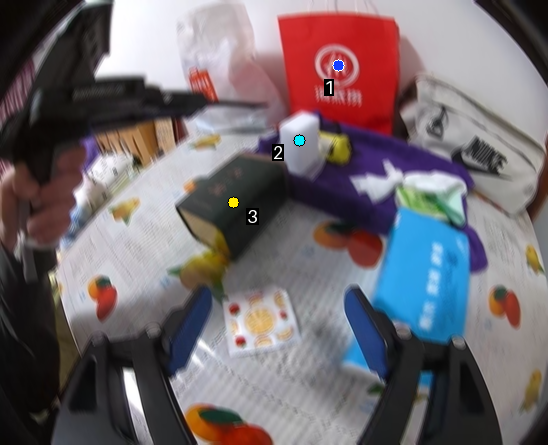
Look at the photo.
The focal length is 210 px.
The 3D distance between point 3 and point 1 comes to 0.34 m.
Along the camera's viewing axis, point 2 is 0.25 m out.
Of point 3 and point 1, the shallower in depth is point 3.
